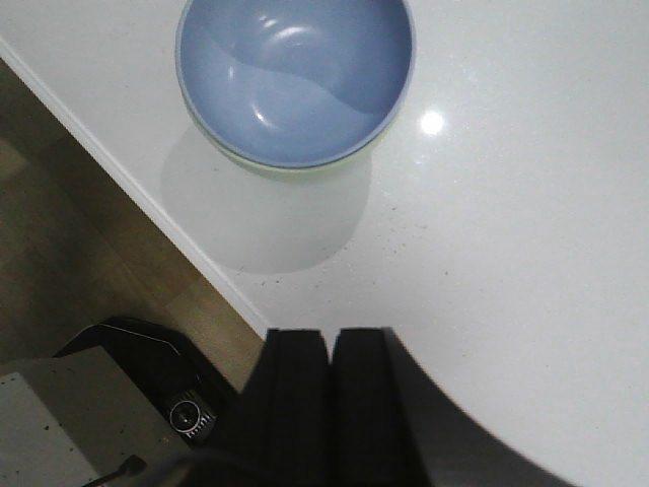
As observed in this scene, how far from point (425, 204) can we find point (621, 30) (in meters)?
0.214

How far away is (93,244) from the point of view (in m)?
1.029

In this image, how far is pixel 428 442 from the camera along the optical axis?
0.248 ft

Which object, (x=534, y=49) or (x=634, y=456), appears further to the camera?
(x=534, y=49)

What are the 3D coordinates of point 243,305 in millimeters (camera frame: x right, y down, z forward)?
(-48, 46, 312)

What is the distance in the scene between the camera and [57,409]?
2.190ft

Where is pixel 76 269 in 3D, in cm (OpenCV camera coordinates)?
(-49.2, 7.6, 101.2)

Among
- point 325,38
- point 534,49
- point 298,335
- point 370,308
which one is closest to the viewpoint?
point 298,335

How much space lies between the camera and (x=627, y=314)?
1.026 feet

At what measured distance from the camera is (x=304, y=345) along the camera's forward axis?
0.102 metres

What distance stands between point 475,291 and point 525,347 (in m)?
0.044

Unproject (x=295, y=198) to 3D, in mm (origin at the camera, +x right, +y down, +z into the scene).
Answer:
(-17, -22, 334)

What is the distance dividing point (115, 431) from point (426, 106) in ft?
2.069

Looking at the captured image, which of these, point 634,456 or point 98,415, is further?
point 98,415

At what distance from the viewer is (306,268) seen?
0.319m

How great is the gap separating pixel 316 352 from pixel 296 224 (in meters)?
0.230

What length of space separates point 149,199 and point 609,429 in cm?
31.6

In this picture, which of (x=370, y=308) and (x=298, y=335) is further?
(x=370, y=308)

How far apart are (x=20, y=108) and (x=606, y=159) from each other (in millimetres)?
1186

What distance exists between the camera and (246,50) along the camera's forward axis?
32.8cm

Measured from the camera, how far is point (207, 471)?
0.071 meters

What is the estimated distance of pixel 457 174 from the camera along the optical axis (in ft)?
1.120

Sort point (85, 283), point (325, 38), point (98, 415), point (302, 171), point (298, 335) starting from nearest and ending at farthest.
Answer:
point (298, 335)
point (302, 171)
point (325, 38)
point (98, 415)
point (85, 283)
